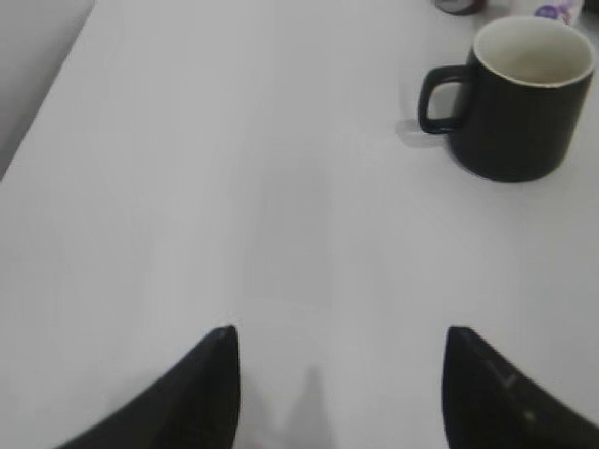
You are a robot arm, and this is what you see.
Does the wide black cup lie left or right of the jaws?
[1] right
[2] left
Answer:
[1] right
Camera-to-wide black cup range?
[1] 150.6 cm
[2] 324.8 cm
[3] 32.4 cm
[4] 69.9 cm
Answer:
[3] 32.4 cm
Would you say the end effector should go up or down, in its camera view, to point directly at the wide black cup?
[1] up
[2] down
Answer:
[1] up
